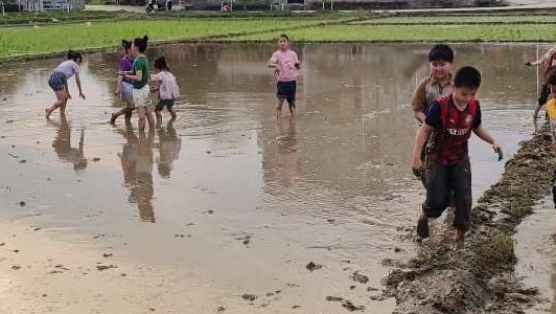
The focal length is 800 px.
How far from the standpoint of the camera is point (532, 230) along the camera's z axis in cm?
708

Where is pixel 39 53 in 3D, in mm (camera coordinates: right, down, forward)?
(-7720, -3332, 26110)

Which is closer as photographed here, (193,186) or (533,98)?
(193,186)

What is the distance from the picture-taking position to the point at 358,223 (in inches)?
294

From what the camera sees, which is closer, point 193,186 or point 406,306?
point 406,306

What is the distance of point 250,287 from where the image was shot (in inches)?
238

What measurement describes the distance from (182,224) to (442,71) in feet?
9.30

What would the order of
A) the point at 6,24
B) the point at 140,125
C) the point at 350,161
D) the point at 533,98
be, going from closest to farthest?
the point at 350,161, the point at 140,125, the point at 533,98, the point at 6,24

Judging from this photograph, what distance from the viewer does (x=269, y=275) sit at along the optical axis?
6.24 m

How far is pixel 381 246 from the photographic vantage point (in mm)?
6780

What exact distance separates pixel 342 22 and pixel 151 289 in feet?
117

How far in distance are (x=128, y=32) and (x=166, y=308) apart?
31064 mm

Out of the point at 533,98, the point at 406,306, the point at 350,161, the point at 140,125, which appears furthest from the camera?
the point at 533,98

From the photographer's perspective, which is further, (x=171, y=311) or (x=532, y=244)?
(x=532, y=244)

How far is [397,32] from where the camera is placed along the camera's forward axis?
32411mm

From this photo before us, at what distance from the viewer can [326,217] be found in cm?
773

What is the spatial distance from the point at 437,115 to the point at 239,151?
5089 mm

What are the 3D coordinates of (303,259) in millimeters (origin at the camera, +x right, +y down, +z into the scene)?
(211, 836, 6580)

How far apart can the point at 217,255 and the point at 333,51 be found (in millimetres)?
20064

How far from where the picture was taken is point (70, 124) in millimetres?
13591

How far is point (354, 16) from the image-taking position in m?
44.7

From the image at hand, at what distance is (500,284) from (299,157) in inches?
194

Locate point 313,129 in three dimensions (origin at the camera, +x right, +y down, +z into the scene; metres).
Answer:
(0.54, -0.43, 12.37)
